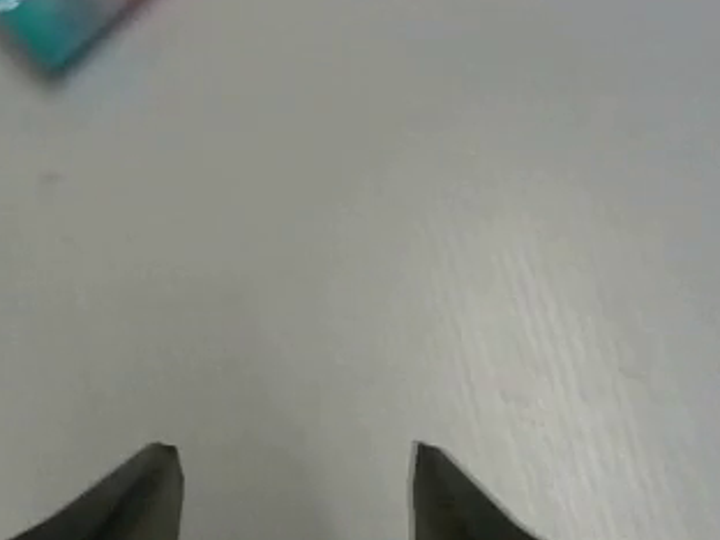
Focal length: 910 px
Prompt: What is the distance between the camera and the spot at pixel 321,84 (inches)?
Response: 13.2 inches

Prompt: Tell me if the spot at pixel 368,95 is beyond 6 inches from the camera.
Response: yes

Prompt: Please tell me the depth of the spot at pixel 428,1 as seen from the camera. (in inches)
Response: 13.4 inches

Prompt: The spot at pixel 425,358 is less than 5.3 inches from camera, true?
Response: no

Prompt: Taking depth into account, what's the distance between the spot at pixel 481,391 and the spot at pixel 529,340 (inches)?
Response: 0.9 inches

